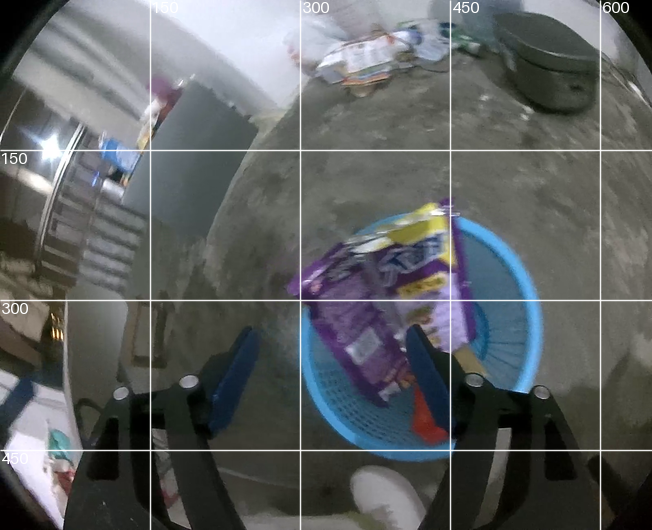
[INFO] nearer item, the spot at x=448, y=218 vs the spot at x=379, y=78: The spot at x=448, y=218
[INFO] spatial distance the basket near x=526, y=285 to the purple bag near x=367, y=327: 16.2 cm
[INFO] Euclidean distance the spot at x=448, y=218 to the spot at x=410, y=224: 4.1 cm
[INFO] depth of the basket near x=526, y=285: 17.2 cm
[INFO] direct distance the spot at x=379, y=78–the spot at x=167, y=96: 80.1 cm
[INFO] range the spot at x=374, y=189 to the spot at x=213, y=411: 56.6 cm
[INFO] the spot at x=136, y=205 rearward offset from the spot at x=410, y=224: 43.8 cm
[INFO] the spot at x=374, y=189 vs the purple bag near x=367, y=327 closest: The purple bag near x=367, y=327
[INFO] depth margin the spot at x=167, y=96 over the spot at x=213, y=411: 59.0 cm
